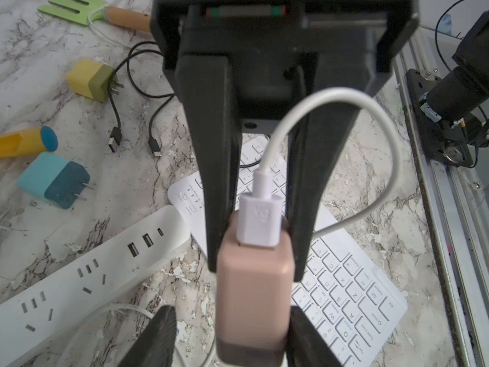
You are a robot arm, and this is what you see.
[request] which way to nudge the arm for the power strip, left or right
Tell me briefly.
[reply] The answer is left.
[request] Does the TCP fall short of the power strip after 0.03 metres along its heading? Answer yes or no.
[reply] Yes.
